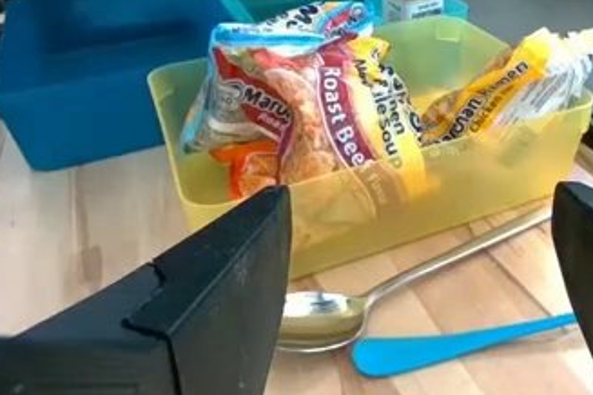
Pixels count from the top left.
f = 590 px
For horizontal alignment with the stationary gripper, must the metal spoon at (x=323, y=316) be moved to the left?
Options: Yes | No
No
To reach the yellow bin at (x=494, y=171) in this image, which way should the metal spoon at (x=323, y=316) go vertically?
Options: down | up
up
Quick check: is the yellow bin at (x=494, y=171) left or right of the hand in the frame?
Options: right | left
right
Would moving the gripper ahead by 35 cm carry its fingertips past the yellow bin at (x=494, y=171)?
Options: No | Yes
Yes
